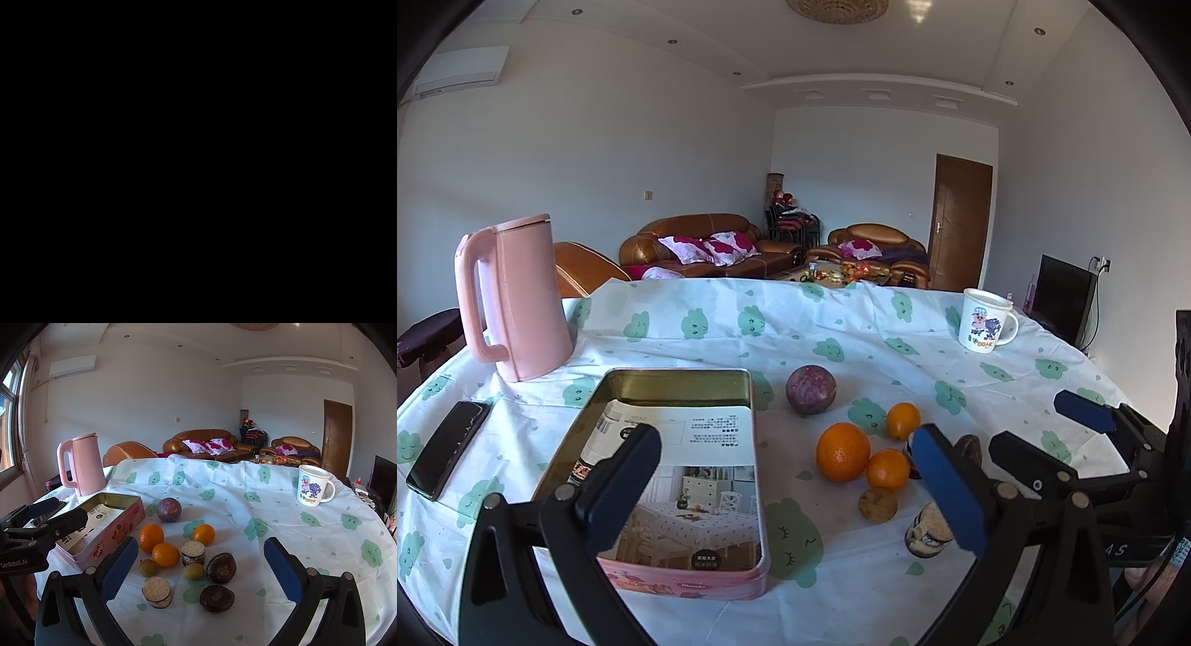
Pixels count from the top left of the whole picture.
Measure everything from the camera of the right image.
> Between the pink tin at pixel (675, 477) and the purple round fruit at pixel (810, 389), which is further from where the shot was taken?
The more distant is the purple round fruit.
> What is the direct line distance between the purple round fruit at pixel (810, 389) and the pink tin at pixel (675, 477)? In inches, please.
Somewhere around 6 inches.
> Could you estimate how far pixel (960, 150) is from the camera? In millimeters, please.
Around 3203 millimeters.
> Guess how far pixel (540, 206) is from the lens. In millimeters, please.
It's roughly 1573 millimeters from the lens.
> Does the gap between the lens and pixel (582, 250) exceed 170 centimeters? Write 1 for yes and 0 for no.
0
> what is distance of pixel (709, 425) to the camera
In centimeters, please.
Estimated at 28 centimeters.
